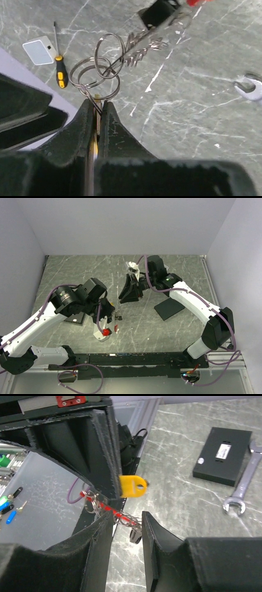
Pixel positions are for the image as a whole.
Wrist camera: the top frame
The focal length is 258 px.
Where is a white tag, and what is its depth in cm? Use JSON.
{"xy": [39, 51], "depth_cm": 67.0}
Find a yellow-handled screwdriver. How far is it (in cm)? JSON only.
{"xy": [60, 68], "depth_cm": 66.8}
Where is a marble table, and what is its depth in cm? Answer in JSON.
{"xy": [230, 56], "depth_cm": 38.2}
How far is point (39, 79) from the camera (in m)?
0.82
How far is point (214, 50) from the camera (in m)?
0.39
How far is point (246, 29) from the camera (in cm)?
34.4
